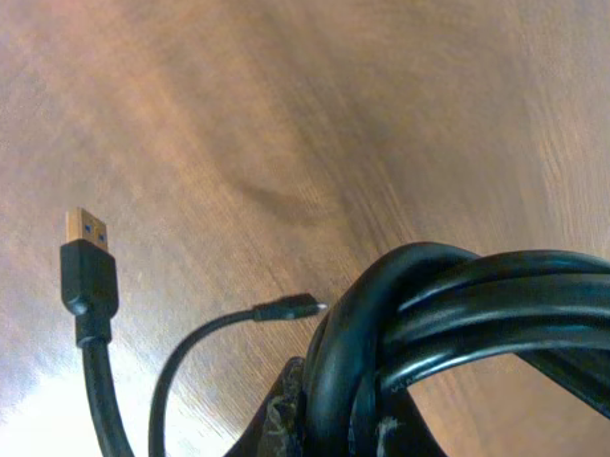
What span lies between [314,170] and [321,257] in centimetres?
6.2

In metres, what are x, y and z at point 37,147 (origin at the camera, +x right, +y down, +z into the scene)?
(-0.136, -0.041, 0.235)

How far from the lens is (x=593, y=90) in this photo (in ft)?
1.13

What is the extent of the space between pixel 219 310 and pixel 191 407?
0.07 meters

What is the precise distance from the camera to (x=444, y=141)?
31.0cm

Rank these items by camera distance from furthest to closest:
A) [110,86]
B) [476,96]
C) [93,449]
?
1. [476,96]
2. [93,449]
3. [110,86]

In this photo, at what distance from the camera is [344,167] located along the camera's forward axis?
0.29 m

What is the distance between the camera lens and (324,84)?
0.891ft

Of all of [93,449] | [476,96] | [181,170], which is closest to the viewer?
[181,170]

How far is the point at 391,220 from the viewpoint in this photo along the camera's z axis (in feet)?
1.03

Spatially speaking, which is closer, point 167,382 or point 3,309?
point 3,309

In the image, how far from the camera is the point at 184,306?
11.07 inches

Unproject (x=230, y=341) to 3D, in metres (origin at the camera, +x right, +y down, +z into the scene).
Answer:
(-0.050, 0.076, 0.297)

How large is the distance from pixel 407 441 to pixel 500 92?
31.8 cm

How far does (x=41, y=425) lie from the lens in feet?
0.89

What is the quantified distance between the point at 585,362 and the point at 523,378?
1.253 feet

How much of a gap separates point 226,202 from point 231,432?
170mm

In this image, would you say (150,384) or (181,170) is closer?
(181,170)

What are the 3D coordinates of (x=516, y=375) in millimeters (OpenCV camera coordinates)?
(210, 146, 405)

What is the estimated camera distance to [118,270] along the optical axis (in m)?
0.26

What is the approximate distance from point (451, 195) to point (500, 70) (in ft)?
0.33

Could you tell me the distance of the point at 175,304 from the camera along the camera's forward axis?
0.28 meters

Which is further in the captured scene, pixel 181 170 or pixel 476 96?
pixel 476 96
